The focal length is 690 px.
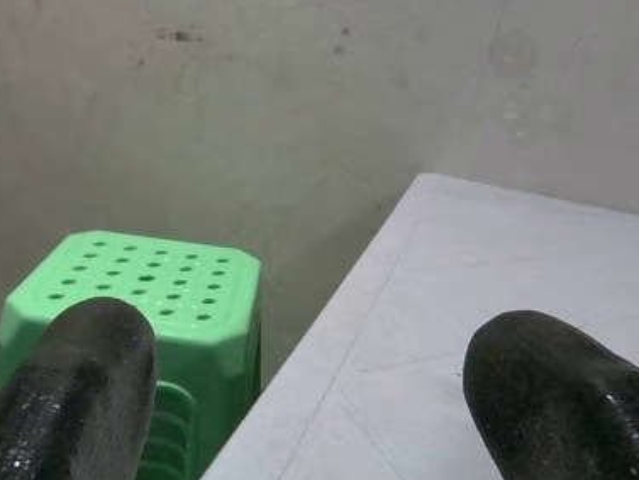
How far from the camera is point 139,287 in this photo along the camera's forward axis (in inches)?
30.45

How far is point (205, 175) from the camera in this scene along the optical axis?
3.132ft

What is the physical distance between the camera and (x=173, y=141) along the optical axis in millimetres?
952

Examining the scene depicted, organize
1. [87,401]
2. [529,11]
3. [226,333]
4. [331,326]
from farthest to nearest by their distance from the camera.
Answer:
[529,11] → [226,333] → [331,326] → [87,401]

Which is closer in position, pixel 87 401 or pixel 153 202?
pixel 87 401

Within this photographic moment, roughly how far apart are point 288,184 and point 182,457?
0.39 meters

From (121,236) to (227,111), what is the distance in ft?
0.72

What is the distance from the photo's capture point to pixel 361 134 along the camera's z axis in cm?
90.8

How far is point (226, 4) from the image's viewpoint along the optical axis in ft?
2.94

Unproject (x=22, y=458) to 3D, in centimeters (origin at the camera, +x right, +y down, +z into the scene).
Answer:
(-2.6, 1.9, 5.8)

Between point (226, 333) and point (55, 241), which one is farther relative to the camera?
point (55, 241)

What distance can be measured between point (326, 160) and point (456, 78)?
191 mm

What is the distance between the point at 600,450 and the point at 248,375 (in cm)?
71.3

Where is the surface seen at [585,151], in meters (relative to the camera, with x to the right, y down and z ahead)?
(0.333, -0.110, 0.900)

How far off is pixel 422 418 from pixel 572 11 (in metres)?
0.70

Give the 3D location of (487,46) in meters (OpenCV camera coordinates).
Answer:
(0.205, -0.237, 0.881)

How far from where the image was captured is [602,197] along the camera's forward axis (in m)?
0.91

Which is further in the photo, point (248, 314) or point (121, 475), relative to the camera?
point (248, 314)

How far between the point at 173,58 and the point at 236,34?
0.09 meters

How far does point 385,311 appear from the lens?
45.7 centimetres

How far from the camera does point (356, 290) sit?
0.48m

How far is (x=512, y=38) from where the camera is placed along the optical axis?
879 millimetres

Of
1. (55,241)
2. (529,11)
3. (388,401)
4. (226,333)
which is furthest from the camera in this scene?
(55,241)
